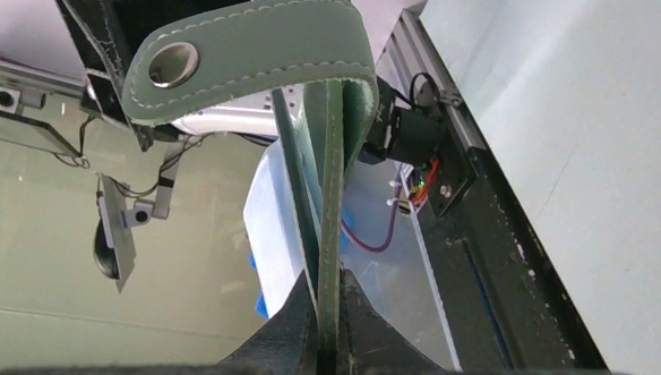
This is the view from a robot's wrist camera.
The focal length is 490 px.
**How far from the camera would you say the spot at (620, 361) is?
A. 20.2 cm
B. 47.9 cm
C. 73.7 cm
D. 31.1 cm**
D.

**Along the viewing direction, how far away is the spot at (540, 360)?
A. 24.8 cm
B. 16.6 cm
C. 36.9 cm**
C.

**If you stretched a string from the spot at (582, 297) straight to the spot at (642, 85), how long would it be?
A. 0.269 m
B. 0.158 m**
B.

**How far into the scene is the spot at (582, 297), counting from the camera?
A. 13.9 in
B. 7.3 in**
A.

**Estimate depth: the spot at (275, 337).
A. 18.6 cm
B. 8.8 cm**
B.

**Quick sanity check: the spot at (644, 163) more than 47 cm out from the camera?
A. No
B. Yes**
A.

